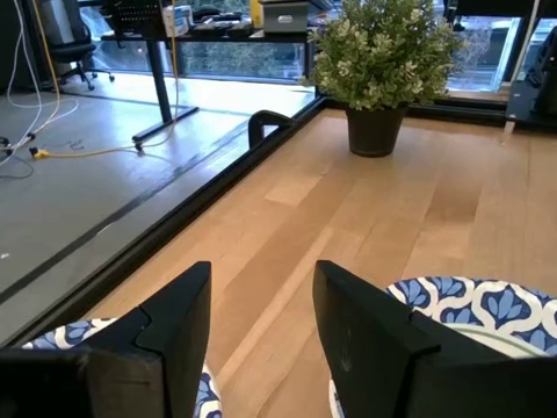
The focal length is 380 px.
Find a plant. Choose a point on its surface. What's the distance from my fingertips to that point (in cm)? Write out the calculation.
Where the fingertips would meet: at (265, 278), depth ≈ 11.0 cm
Plant: at (388, 45), depth ≈ 44.6 cm
Ahead = object depth − fingertip depth = 44.6 − 11.0 = 33.6 cm
Right of the fingertips ≈ 17.8 cm
Down from the fingertips ≈ -21.8 cm
Distance = √(ahead² + right² + down²) = √(33.6² + 17.8² + (-21.8)²) = 43.8 cm
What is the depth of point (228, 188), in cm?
51.9
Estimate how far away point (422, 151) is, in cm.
55.8
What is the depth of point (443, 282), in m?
0.277
